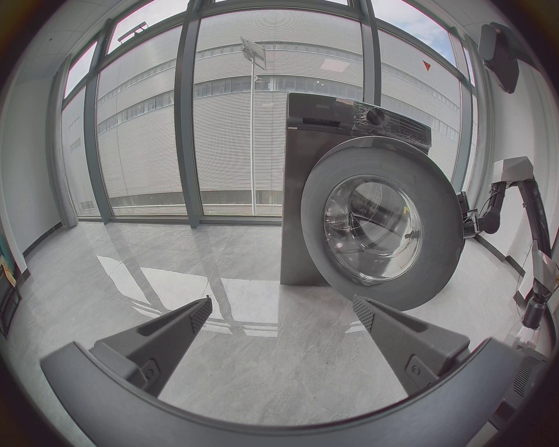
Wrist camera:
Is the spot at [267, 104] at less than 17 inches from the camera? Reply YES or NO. NO
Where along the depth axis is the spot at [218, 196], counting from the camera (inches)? 51.9 inches
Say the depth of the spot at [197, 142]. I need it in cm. 108.9 centimetres
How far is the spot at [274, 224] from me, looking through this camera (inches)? 54.1 inches
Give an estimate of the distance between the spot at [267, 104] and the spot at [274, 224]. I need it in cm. 100.2 centimetres
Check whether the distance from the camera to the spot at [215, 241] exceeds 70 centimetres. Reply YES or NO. YES
